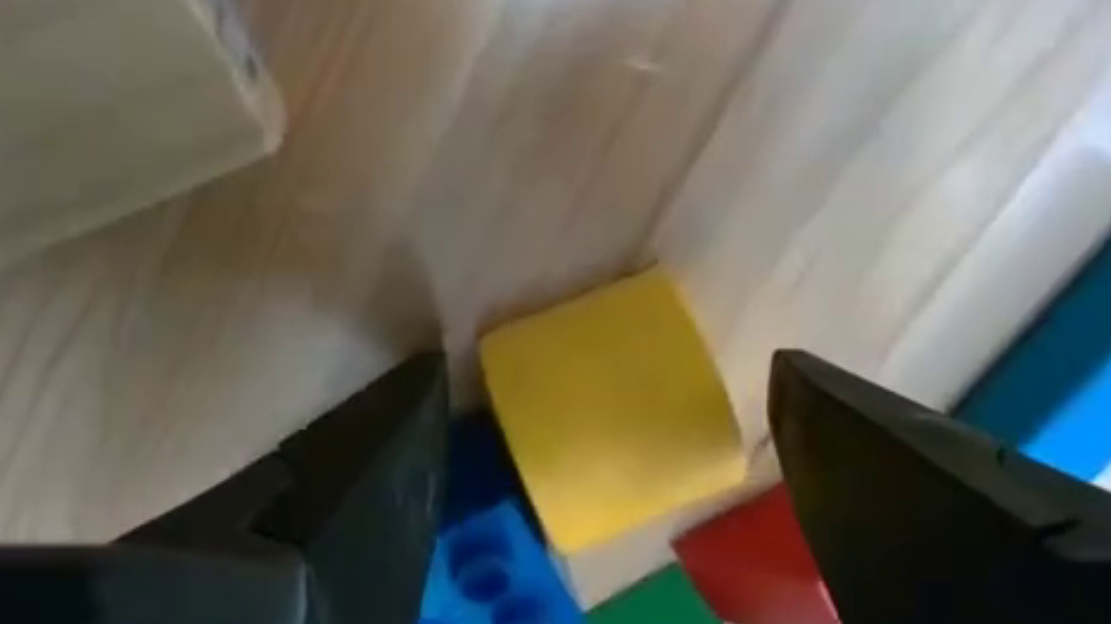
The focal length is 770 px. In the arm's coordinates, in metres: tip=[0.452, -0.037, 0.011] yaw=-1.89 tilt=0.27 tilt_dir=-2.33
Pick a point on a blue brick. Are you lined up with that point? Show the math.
Blue brick: pixel (492, 563)
Spot straight below the gripper: (618, 383)
Gap right in the image ≈ -0.021 m
Gap up in the image ≈ -0.023 m
Image right, in the arm's axes = (cos(yaw), sin(yaw)) = (cos(-1.89), sin(-1.89)) = (-0.314, -0.949)
Image up, in the arm's axes = (-sin(yaw), cos(yaw)) = (0.949, -0.314)
Move = gap right * image right + gap up * image up = -0.021 * (-0.314, -0.949) + (-0.023) * (0.949, -0.314) = (-0.015, 0.027) m
Target = tip + move = (0.452, -0.037) + (-0.015, 0.027) = (0.437, -0.010) m
Length of the move = sqrt((-0.015)^2 + 0.027^2) = 0.031 m
Lined up (within 0.02 m)? 0.031 >= 0.02, so no
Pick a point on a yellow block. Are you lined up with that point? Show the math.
Yellow block: pixel (606, 406)
Spot straight below the gripper: (618, 383)
Gap right in the image ≈ -0.005 m
Gap up in the image ≈ 0.002 m
Image right, in the arm's axes = (cos(yaw), sin(yaw)) = (cos(-1.89), sin(-1.89)) = (-0.314, -0.949)
Image up, in the arm's axes = (-sin(yaw), cos(yaw)) = (0.949, -0.314)
Move = gap right * image right + gap up * image up = -0.005 * (-0.314, -0.949) + 0.002 * (0.949, -0.314) = (0.003, 0.004) m
Target = tip + move = (0.452, -0.037) + (0.003, 0.004) = (0.455, -0.033) m
Length of the move = sqrt(0.003^2 + 0.004^2) = 0.005 m
Lined up (within 0.02 m)? 0.005 < 0.02, so yes
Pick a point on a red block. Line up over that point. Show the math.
Red block: pixel (765, 563)
Spot straight below the gripper: (618, 383)
Gap right in the image ≈ 0.030 m
Gap up in the image ≈ -0.045 m
Image right, in the arm's axes = (cos(yaw), sin(yaw)) = (cos(-1.89), sin(-1.89)) = (-0.314, -0.949)
Image up, in the arm's axes = (-sin(yaw), cos(yaw)) = (0.949, -0.314)
Move = gap right * image right + gap up * image up = 0.030 * (-0.314, -0.949) + (-0.045) * (0.949, -0.314) = (-0.052, -0.014) m
Target = tip + move = (0.452, -0.037) + (-0.052, -0.014) = (0.400, -0.051) m
Length of the move = sqrt((-0.052)^2 + (-0.014)^2) = 0.054 m
Lined up to begin with (within 0.02 m)? 0.054 >= 0.02, so no
